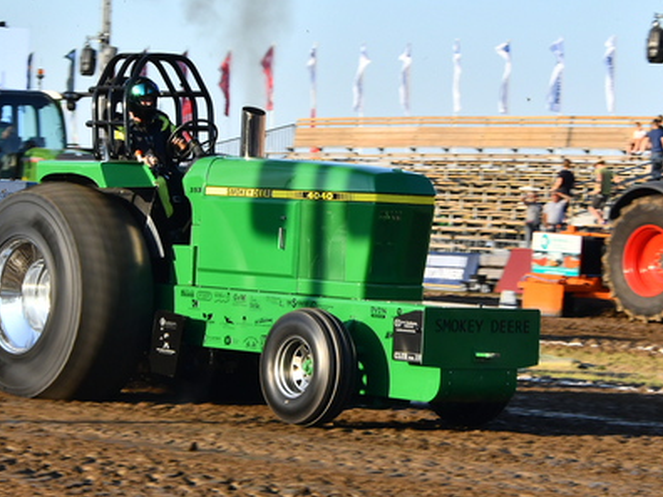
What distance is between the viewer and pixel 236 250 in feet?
23.9

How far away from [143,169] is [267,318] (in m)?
1.29

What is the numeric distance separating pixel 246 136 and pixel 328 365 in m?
1.72

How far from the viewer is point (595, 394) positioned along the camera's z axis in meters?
8.87

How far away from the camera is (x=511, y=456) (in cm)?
608

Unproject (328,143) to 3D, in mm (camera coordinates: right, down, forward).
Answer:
(-65, -2732, 33670)

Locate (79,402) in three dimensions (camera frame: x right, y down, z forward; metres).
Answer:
(-1.42, 0.87, 7.34)

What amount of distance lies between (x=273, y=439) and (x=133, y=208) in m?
2.01

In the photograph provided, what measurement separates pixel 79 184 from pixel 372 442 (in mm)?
2610

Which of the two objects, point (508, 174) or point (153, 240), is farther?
point (508, 174)

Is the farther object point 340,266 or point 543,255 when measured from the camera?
point 543,255

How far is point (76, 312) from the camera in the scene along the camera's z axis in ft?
23.5

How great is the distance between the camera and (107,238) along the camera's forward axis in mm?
7322

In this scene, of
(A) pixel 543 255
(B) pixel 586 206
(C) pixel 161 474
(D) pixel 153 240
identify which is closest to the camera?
(C) pixel 161 474

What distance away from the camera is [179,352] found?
23.8ft

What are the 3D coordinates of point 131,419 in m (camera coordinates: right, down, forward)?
(-1.04, 0.89, 6.82)

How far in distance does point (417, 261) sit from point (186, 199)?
1.43m

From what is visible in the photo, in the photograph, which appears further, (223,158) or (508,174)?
(508,174)

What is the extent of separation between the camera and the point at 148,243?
24.9 feet

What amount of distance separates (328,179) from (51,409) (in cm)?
194

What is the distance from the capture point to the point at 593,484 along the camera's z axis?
5.44m

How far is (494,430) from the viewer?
691 cm

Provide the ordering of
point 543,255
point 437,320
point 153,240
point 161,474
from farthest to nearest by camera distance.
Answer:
point 543,255, point 153,240, point 437,320, point 161,474
